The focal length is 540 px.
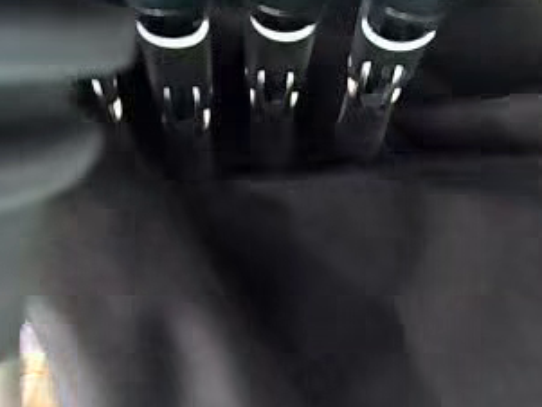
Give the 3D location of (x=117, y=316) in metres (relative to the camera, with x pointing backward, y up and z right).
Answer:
(-0.091, -0.019, -0.026)

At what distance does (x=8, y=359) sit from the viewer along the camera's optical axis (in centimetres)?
6.8

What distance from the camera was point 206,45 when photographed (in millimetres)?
101

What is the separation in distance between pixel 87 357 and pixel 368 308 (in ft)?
0.186

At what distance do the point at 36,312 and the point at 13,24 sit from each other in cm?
5.4

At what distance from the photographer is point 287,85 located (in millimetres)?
114

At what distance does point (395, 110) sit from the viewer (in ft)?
0.481

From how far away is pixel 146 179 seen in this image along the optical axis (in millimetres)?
101

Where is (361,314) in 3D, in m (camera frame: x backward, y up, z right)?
(-0.111, -0.023, 0.019)

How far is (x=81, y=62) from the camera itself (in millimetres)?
58

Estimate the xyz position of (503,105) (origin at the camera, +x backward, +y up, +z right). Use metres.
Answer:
(-0.152, 0.025, 0.060)

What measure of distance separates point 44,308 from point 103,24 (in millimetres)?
52

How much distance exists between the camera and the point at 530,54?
0.170m

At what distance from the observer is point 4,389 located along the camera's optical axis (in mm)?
68

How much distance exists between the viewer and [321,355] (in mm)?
108
